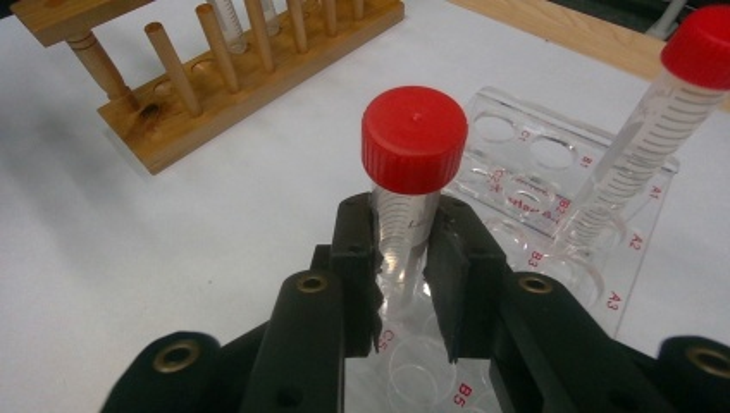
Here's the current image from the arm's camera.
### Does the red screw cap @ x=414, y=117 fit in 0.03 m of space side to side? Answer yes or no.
yes

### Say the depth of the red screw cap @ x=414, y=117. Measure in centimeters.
about 5.9 cm

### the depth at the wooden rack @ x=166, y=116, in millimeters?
about 244 mm

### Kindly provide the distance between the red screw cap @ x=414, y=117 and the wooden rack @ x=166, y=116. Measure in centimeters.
about 23.5 cm

